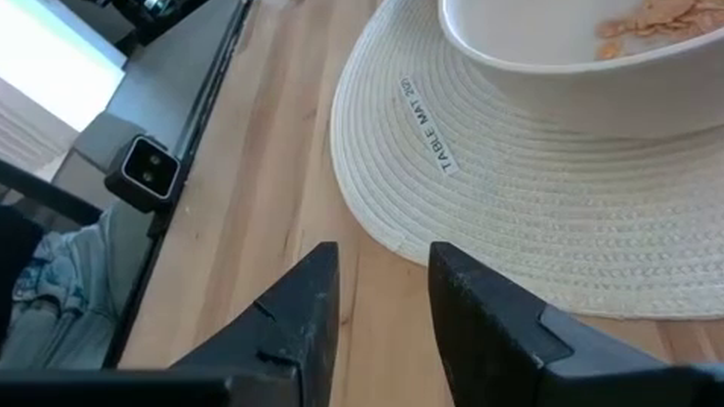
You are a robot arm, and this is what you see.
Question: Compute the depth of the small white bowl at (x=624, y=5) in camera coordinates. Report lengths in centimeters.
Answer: approx. 23.3 centimeters

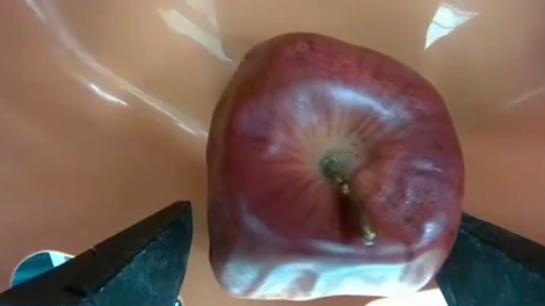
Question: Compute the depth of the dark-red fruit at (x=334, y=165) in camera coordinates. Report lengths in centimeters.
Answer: approx. 7.7 centimeters

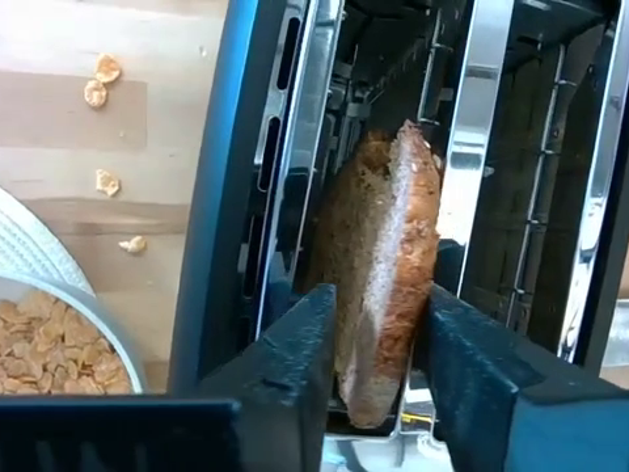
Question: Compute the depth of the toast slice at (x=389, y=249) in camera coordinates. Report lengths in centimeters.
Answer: approx. 9.8 centimeters

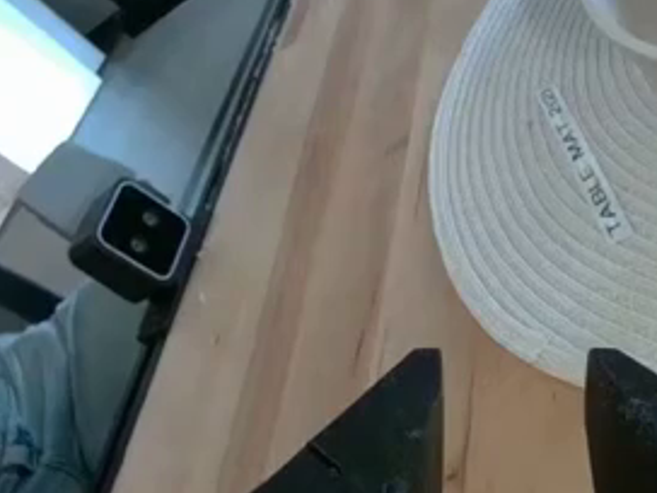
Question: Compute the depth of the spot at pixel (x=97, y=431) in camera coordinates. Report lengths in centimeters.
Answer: approx. 80.2 centimeters

